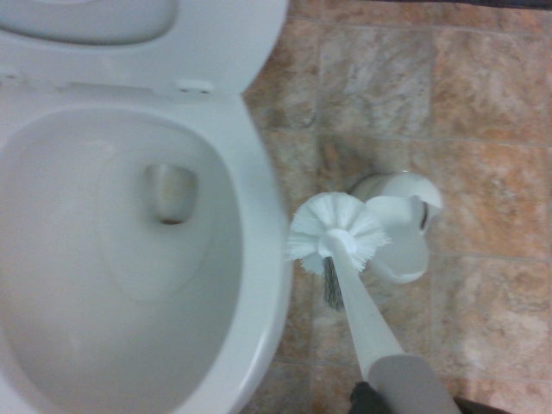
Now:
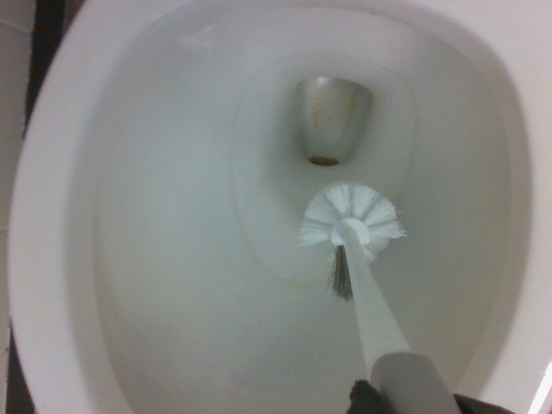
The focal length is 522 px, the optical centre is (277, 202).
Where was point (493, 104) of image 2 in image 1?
[230, 174]
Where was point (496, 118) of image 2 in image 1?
[232, 182]
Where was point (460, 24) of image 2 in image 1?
[198, 131]
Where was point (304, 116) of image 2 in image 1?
[155, 191]
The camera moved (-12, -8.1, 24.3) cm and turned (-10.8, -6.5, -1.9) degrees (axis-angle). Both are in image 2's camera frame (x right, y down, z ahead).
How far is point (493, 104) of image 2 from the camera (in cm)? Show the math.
Match in image 1: (230, 174)
Lens distortion: small
Corrected for the turn = (230, 174) rotated by (10.8, 6.5, 1.9) degrees = (292, 73)
Disparity in x = 292 - 493 = -201 px
Pixels from centre = 292 - 277 = 15 px
Depth = (focal length * move right - pixels from centre * move ahead) / disparity = (522 * (-12) - 15 * 24.3) / (-201) = (-6264 - 364.5) / (-201) = -6628.5 / (-201) = 33.0 cm
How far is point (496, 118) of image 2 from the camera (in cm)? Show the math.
Match in image 1: (232, 182)
Lens distortion: small
Corrected for the turn = (232, 182) rotated by (10.8, 6.5, 1.9) degrees = (293, 81)
Disparity in x = 293 - 496 = -203 px
Pixels from centre = 293 - 277 = 16 px
Depth = (focal length * move right - pixels from centre * move ahead) / disparity = (522 * (-12) - 16 * 24.3) / (-203) = (-6264 - 388.8) / (-203) = -6652.8 / (-203) = 32.8 cm
